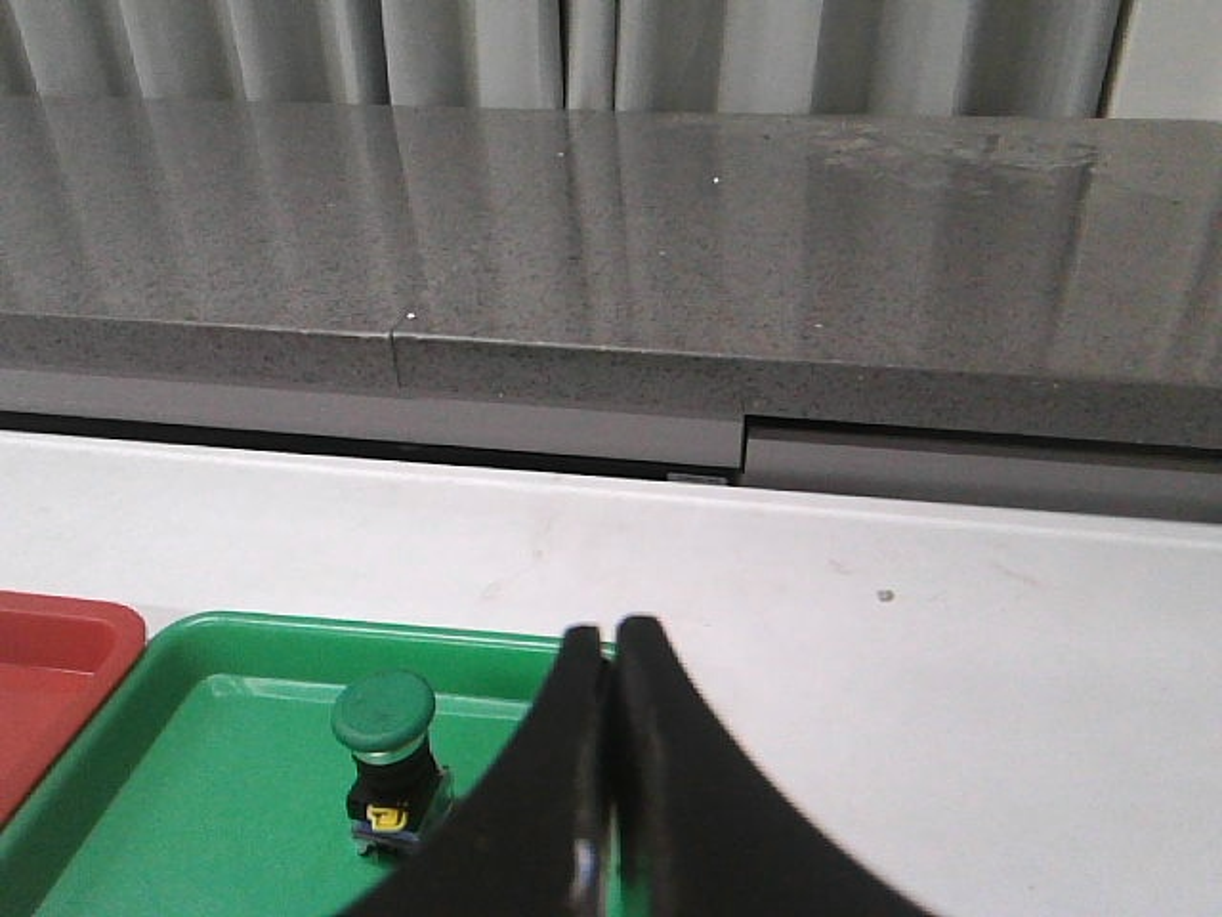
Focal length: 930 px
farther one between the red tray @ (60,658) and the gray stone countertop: the gray stone countertop
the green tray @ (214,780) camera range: 42.7 cm
